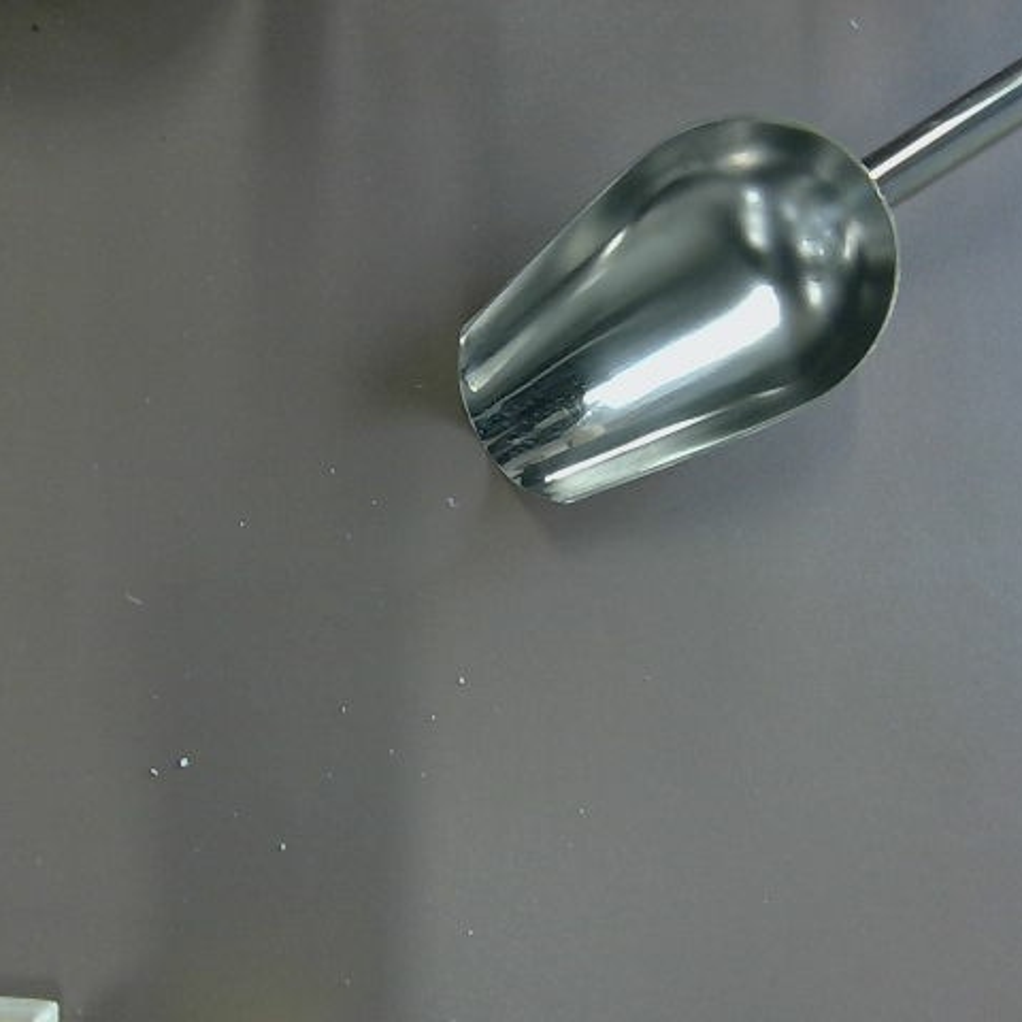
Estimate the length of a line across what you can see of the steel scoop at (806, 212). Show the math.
Actual span ≈ 7.8 cm
Edges: (758, 121), (874, 339)
Span in pixels = √((874 − 758)² + (339 − 121)²) = 247 px
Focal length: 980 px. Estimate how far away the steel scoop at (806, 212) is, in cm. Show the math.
Depth = focal length × actual span ÷ span in pixels = 980 × 7.8 ÷ 247 = 30.9 cm
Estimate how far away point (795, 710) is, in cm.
34.0
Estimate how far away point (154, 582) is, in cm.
35.1
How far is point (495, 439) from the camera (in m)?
0.34
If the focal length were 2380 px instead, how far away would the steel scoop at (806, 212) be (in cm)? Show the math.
Depth = focal length × actual span ÷ span in pixels = 2380 × 7.8 ÷ 247 = 75.2 cm
